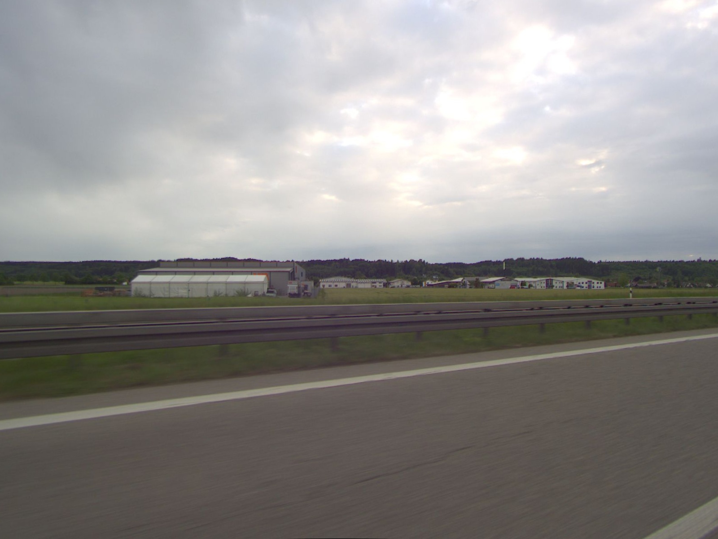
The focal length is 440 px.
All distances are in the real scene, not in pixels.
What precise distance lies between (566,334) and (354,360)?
635cm

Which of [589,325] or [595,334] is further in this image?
[589,325]

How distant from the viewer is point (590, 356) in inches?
338

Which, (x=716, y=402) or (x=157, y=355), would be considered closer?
(x=716, y=402)

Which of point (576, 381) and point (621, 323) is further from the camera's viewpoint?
point (621, 323)

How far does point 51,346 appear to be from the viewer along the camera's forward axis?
536 centimetres

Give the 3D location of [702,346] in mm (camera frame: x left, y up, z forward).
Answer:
(-7628, -1659, 10113)

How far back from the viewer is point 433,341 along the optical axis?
898cm

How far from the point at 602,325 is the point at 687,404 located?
7.97m

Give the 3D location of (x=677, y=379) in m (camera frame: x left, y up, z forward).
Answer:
(-4.78, -1.58, 6.81)

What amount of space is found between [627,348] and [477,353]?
3.63 metres

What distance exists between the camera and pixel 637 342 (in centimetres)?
1054

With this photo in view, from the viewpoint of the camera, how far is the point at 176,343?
616 cm

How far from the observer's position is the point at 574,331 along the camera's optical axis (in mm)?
11316

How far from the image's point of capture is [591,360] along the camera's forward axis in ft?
26.7

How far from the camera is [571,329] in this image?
11558 mm

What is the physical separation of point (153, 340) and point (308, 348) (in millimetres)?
3034

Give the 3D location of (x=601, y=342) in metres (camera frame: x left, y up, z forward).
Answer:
(-5.58, -1.63, 10.41)

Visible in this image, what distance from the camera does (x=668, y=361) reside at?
8231mm

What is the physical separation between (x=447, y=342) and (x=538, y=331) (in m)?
3.36

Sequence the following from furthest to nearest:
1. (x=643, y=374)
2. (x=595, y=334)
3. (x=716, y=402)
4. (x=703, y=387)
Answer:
(x=595, y=334) → (x=643, y=374) → (x=703, y=387) → (x=716, y=402)

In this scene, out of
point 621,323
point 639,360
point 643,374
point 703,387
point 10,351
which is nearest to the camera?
point 10,351

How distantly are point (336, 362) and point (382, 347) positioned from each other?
1.22 meters
